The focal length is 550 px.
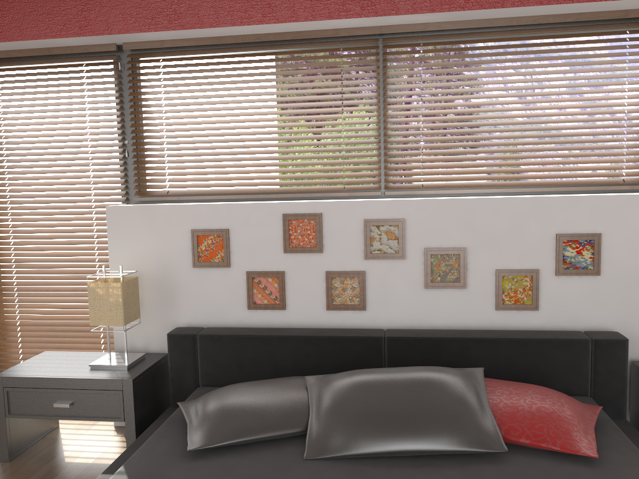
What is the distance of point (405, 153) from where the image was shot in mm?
2956

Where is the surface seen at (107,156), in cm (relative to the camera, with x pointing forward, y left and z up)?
(320, 123, 48)

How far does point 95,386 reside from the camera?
8.34ft

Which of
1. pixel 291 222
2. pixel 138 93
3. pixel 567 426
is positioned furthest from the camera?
pixel 138 93

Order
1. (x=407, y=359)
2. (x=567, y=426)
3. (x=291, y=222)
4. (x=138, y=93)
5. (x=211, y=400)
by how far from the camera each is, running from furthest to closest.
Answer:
(x=138, y=93), (x=291, y=222), (x=407, y=359), (x=211, y=400), (x=567, y=426)

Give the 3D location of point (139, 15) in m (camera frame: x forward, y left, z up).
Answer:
(2.90, 0.94, 1.17)

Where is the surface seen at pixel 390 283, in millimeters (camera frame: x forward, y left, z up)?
(2754, -356, -219)

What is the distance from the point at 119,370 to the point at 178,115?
4.73ft

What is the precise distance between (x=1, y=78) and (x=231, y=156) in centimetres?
148

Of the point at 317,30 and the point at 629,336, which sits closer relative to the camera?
the point at 629,336

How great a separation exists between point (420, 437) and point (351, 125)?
1722 mm

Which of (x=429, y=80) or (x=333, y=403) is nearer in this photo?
(x=333, y=403)

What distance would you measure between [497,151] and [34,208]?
266 cm

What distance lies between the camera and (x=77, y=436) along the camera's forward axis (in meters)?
2.91

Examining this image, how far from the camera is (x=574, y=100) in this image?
281 centimetres

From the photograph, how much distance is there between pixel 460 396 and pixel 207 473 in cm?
94

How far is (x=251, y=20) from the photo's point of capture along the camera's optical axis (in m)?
2.82

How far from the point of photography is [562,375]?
98.4 inches

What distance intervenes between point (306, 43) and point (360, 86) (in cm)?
37

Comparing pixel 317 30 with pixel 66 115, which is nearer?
pixel 317 30

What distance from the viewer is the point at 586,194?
105 inches

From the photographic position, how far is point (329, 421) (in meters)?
2.04

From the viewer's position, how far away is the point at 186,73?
313cm
